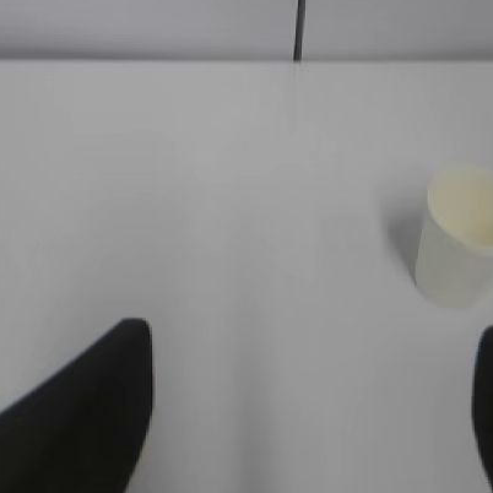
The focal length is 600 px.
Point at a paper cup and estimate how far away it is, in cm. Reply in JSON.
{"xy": [478, 216], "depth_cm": 43.4}
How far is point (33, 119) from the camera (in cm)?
54.4
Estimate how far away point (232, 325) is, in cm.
41.5
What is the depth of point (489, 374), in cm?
11.1
